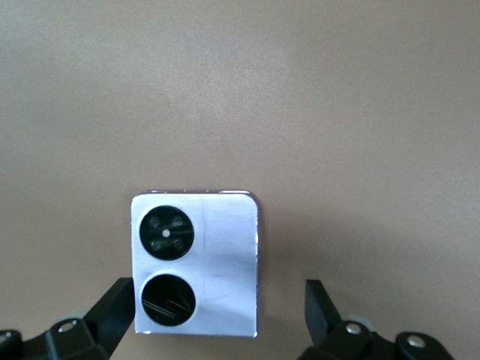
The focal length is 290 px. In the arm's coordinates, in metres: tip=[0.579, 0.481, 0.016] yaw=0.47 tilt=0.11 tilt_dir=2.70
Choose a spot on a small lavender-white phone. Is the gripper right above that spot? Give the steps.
Small lavender-white phone: at (197, 259)
Going straight down, the gripper lands at: (223, 283)
Offset right in the image ≈ -0.015 m
Offset up in the image ≈ 0.015 m
Image right, in the arm's axes = (cos(yaw), sin(yaw)) = (cos(0.47), sin(0.47)) = (0.892, 0.453)
Image up, in the arm's axes = (-sin(yaw), cos(yaw)) = (-0.453, 0.892)
Move = offset right * image right + offset up * image up = -0.015 * (0.892, 0.453) + 0.015 * (-0.453, 0.892) = (-0.020, 0.007) m
Target = tip + move = (0.579, 0.481) + (-0.020, 0.007) = (0.559, 0.488) m
Distance to move = sqrt((-0.020)^2 + 0.007^2) = 0.021 m
Lined up (within 0.02 m)? 0.021 >= 0.02, so no
